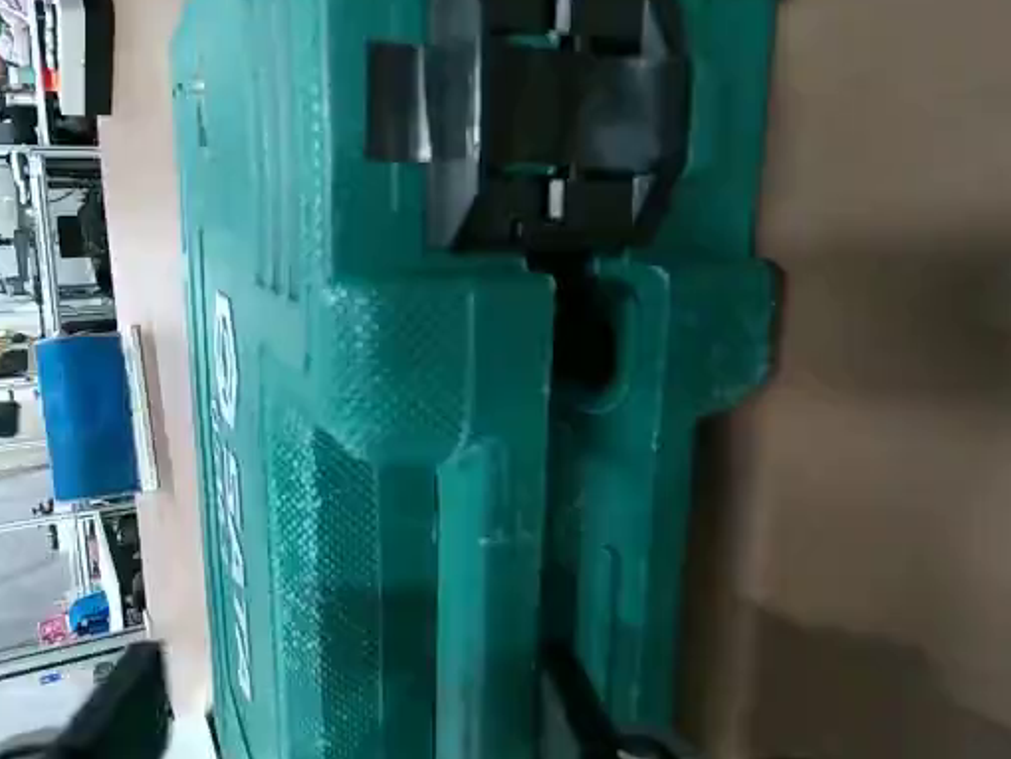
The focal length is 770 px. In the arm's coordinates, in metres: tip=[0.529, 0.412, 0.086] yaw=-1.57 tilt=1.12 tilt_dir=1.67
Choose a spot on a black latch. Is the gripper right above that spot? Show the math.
Black latch: pixel (554, 100)
Where the gripper would land: (683, 569)
Offset right in the image ~ 0.023 m, after correcting for the viewing angle (in raw pixels, the point is left of the landing spot)
Offset up in the image ~ 0.106 m
Image right, in the arm's axes = (cos(yaw), sin(yaw)) = (cos(-1.57), sin(-1.57)) = (0.001, -1.000)
Image up, in the arm's axes = (-sin(yaw), cos(yaw)) = (1.000, 0.001)
Move = offset right * image right + offset up * image up = 0.023 * (0.001, -1.000) + 0.106 * (1.000, 0.001) = (0.106, -0.023) m
Goal = tip + move = (0.529, 0.412) + (0.106, -0.023) = (0.635, 0.389) m
Distance to move = sqrt(0.106**2 + (-0.023)**2) = 0.108 m
Lined up (within 0.02 m)? 0.108 >= 0.02, so no
